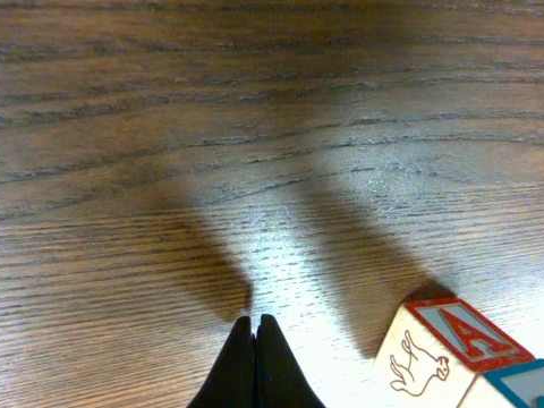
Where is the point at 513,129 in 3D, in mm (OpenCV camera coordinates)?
(67, -20, 103)

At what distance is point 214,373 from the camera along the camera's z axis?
6.6 centimetres

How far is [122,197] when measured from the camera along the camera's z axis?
7.2 cm

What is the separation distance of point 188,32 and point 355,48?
0.109 ft

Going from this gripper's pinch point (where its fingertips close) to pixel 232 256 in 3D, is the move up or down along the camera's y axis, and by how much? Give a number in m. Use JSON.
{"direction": "up", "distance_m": 0.021}

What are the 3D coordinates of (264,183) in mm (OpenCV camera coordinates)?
(-2, -5, 82)

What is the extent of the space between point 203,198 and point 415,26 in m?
0.057

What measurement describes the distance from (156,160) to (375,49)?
0.163ft

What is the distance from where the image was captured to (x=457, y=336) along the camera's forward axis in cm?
11.2

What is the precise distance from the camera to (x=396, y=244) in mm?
109

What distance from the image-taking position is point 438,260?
0.396ft

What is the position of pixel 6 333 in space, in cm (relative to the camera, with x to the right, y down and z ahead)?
(-5.8, 2.8, 7.7)

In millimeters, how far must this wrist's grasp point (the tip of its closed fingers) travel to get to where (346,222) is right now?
37

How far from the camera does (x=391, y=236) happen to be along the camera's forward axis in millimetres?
107

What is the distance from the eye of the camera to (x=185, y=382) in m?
0.106

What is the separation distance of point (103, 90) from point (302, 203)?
0.049m

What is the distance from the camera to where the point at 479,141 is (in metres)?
0.100

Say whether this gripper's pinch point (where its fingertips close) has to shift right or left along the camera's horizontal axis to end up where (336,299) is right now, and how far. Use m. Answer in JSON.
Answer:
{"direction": "right", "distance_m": 0.024}

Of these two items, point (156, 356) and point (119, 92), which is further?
point (156, 356)

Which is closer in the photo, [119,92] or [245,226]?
[119,92]

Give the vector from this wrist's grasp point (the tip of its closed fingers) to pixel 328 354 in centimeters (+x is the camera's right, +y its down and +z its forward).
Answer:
(2.3, 1.7, 3.0)

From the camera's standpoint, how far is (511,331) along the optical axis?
0.557 ft

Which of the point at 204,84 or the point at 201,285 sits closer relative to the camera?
the point at 204,84

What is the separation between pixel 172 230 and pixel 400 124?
5.8cm
